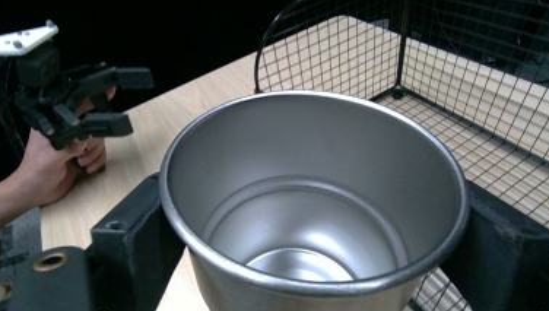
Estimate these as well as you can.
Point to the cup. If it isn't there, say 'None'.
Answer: (314, 206)
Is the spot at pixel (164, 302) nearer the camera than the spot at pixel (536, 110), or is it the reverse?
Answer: spot at pixel (164, 302)
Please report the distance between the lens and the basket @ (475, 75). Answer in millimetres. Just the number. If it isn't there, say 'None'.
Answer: 428
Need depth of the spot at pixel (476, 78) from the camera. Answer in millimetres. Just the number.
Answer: 424
